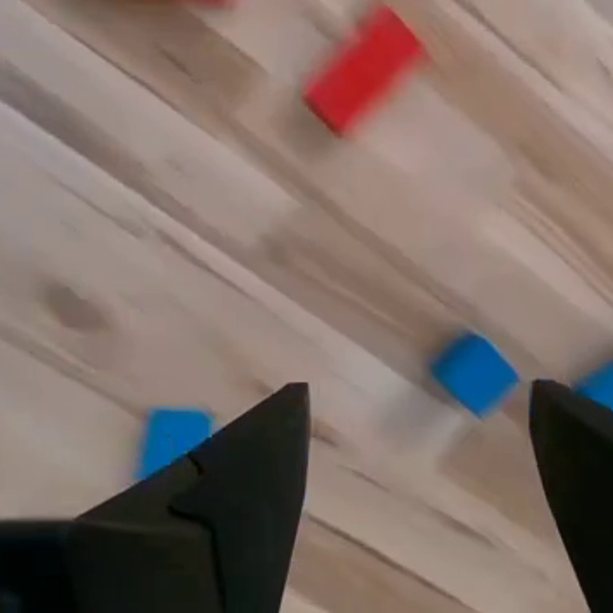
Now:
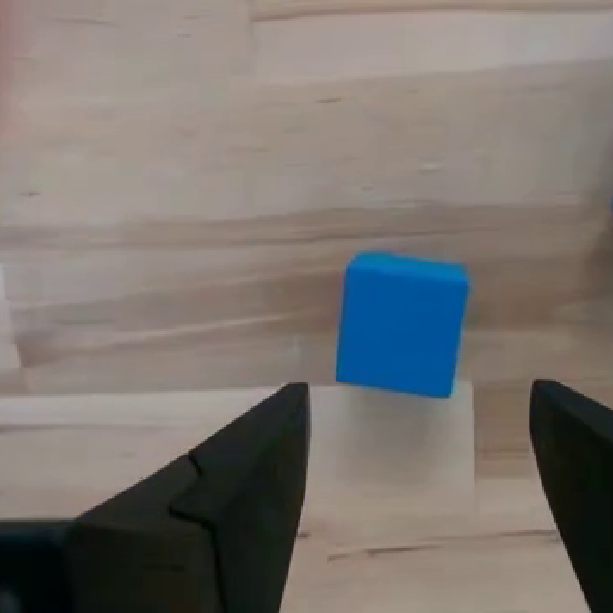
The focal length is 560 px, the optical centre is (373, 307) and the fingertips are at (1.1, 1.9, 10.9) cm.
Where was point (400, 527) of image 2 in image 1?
[383, 468]
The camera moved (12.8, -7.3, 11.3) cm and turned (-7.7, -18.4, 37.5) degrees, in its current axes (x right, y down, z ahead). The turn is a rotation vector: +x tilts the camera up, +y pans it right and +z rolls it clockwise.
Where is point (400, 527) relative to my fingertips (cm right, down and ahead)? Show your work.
Match in image 1: (383, 468)
Lens distortion: small
Without the rotation = (383, 468) rotated by (7.7, 18.4, -37.5) degrees = (635, 303)
Shift in x = 635 − 400 = 235 px
Pixels from centre = 635 − 373 = 262 px
Depth = (focal length × move right − pixels from centre × move ahead) / shift = (560 × 12.8 − 262 × 11.3) / 235 = (7168 − 2960.6) / 235 = 4207.4 / 235 = 17.9 cm
Right of the camera = (x − centre x) × depth / focal length = (400 − 373) × 17.9 / 560 = 0.9 cm
Down from the camera = (y − centre y) × depth / focal length = (527 − 307) × 17.9 / 560 = 7.0 cm
From the fingertips = (right, down, depth) − fingertips = (0.9, 7.0, 17.9) − (1.1, 1.9, 10.9) = (-0.2, 5.1, 7.0) cm
If I closed now, would that point be between the fingertips? no
